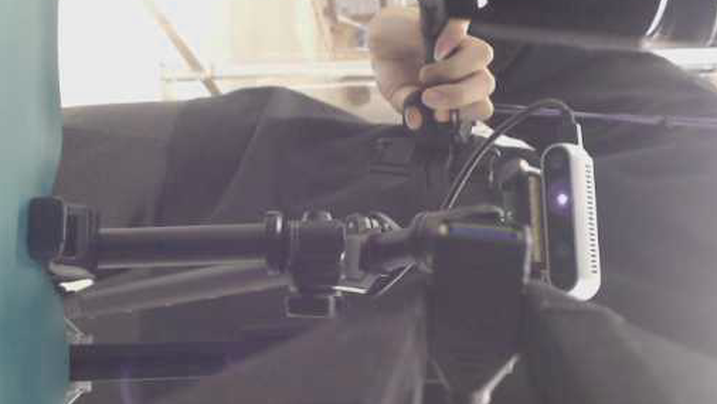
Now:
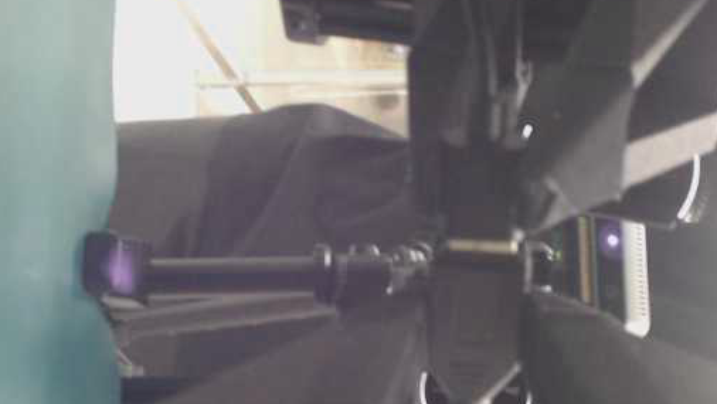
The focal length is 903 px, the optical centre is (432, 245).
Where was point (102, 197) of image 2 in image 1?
[47, 165]
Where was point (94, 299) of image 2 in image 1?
[39, 266]
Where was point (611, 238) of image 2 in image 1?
[561, 196]
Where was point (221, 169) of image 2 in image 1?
[181, 151]
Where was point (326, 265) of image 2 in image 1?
[277, 231]
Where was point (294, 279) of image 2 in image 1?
[245, 246]
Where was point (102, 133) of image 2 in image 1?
[46, 100]
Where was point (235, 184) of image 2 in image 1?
[196, 167]
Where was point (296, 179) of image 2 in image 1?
[258, 160]
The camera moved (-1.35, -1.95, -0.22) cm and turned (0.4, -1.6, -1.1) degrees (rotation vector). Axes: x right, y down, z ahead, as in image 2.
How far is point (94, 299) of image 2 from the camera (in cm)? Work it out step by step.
Same point in image 1: (39, 266)
Lens distortion: small
Corrected for the turn = (39, 266) rotated by (-0.4, 1.6, 1.1) degrees = (68, 265)
Parallax in y = 265 - 299 = -34 px
Pixels from centre = 265 - 245 = 20 px
Depth = (focal length × move down - pixels from centre × move ahead) / parallax = (903 × (-1.95) - 20 × (-0.22)) / (-34) = (-1760.85 - (-4.4)) / (-34) = -1756.45 / (-34) = 51.7 cm
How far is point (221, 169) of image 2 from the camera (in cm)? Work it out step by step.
Same point in image 1: (181, 151)
Lens distortion: small
Corrected for the turn = (181, 151) rotated by (-0.4, 1.6, 1.1) degrees = (210, 154)
Parallax in y = 154 - 169 = -15 px
Pixels from centre = 154 - 245 = -91 px
Depth = (focal length × move down - pixels from centre × move ahead) / parallax = (903 × (-1.95) - (-91) × (-0.22)) / (-15) = (-1760.85 - 20.02) / (-15) = -1780.87 / (-15) = 118.7 cm
